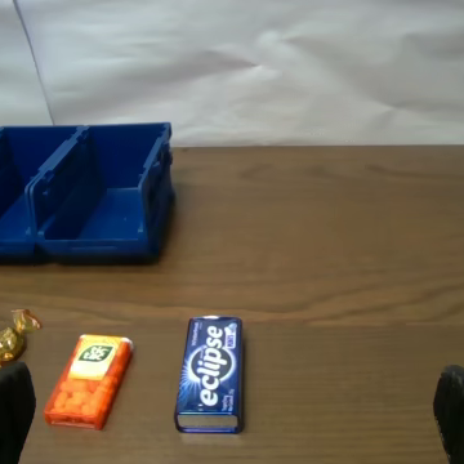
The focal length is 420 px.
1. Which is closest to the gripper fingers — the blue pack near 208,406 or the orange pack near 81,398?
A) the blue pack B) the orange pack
A
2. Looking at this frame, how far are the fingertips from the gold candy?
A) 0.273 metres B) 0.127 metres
A
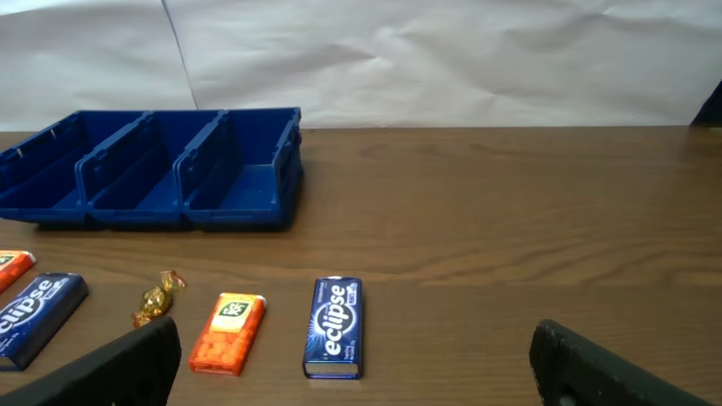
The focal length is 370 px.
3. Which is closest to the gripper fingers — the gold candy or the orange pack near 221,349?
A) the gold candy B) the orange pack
B
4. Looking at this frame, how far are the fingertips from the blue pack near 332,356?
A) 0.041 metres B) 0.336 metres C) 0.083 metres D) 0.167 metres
D
